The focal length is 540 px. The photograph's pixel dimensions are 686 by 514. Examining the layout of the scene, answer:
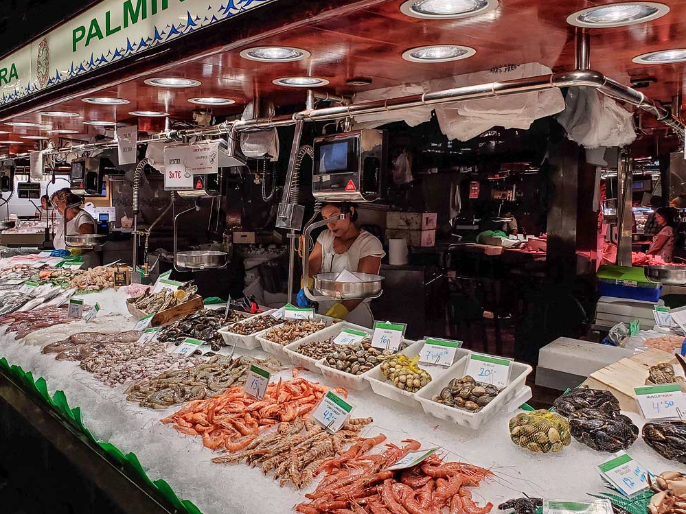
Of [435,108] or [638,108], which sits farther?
[638,108]

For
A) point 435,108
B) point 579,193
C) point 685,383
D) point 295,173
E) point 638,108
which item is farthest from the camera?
point 579,193

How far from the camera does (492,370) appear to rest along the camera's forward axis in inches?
91.4

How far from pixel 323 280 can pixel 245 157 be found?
5.61 feet

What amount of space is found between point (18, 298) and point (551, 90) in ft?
13.7

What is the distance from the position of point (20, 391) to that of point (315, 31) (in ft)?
8.88

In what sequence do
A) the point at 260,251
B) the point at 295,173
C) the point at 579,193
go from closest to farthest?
the point at 295,173, the point at 579,193, the point at 260,251

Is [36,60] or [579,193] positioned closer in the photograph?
[36,60]

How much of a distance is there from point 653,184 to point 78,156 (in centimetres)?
659

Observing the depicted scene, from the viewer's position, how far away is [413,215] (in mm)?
6023

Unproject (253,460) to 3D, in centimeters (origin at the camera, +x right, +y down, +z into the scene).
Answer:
(-31, 71, 187)

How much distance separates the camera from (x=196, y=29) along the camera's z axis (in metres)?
2.49

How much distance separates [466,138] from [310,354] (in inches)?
68.8

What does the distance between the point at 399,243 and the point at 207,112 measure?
2.60 m

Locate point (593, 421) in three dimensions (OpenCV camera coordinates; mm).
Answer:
(893, 589, 1957)

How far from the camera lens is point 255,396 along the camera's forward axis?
2.31 metres

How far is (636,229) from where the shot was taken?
1102 centimetres

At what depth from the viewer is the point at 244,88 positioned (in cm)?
363

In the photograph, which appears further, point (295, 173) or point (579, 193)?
point (579, 193)

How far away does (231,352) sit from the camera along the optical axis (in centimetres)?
301

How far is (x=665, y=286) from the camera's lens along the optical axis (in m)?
6.33

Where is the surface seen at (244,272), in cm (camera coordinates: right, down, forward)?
(-142, 23, 779)

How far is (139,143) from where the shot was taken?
4.90 metres
